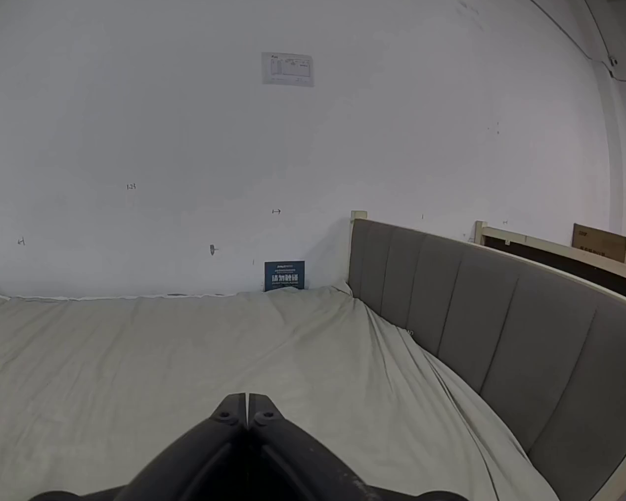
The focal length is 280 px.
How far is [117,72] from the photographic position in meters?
0.853

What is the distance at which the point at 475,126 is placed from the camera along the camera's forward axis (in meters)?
1.383

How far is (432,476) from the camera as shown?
0.318 meters

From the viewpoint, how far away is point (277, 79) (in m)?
1.068

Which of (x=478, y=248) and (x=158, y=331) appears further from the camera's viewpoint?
(x=158, y=331)

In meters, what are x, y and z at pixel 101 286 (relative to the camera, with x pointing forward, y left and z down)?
(0.987, 0.928, 0.148)

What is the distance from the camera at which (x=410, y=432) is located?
411mm

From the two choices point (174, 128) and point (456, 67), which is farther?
point (456, 67)

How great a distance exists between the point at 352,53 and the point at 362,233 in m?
0.860

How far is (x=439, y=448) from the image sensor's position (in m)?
0.368

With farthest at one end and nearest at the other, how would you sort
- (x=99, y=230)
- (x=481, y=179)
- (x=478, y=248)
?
(x=481, y=179) > (x=99, y=230) > (x=478, y=248)

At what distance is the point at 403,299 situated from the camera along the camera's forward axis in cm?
77.7

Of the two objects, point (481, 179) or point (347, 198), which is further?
point (481, 179)

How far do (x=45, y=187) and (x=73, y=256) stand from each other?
1.178 feet

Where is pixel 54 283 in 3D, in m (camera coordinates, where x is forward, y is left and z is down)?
(0.909, 1.183, 0.132)

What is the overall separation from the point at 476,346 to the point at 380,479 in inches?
12.35

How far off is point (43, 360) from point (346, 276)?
120.3 cm

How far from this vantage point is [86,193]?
0.910 m

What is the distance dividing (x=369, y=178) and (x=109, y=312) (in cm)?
121.0

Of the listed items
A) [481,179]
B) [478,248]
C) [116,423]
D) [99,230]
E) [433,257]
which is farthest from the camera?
[481,179]

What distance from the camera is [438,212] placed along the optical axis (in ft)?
4.602

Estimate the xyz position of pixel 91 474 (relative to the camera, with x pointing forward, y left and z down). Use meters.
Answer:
(0.230, 0.311, 0.337)

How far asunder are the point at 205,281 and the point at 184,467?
116.1 cm
